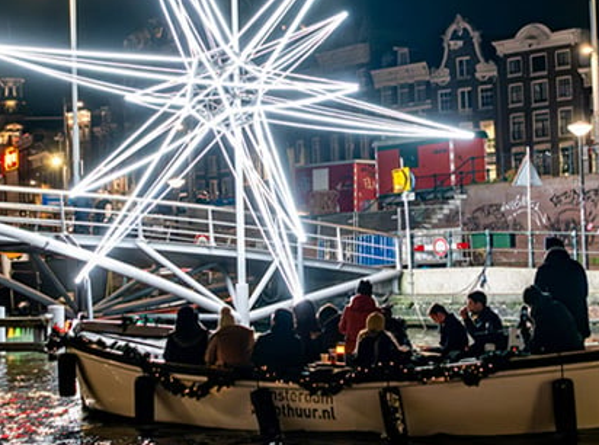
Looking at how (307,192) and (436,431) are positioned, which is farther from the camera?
(307,192)

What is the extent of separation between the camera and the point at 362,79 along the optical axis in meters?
72.6

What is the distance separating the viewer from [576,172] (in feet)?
166

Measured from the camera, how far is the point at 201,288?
35.6m

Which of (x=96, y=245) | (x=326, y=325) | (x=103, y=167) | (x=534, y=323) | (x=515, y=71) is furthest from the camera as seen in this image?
(x=515, y=71)

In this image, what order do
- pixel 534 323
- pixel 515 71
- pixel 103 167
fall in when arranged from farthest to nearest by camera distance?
pixel 515 71 > pixel 103 167 > pixel 534 323

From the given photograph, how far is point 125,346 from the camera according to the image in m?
19.8

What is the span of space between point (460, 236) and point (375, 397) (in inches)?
1257

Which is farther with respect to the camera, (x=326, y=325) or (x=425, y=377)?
(x=326, y=325)

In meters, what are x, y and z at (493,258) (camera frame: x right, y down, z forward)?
(7.83, 1.42, 46.00)

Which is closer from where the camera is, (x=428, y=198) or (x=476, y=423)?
(x=476, y=423)

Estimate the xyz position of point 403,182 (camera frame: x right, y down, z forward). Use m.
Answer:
(4.90, -1.90, 53.33)

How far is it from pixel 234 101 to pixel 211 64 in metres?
1.00

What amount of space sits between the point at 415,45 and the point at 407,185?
22.0m

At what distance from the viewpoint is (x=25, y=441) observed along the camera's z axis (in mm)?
18313

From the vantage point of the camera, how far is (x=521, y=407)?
628 inches

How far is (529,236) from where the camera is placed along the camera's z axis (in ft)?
117

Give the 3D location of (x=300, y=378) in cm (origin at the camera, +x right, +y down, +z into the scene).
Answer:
(1, 236, 1715)

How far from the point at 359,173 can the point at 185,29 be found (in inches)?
1655

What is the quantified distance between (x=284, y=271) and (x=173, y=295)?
27.0 ft

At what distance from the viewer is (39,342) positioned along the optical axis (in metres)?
34.4

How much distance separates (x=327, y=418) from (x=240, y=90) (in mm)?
10638

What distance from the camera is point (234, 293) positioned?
104 ft
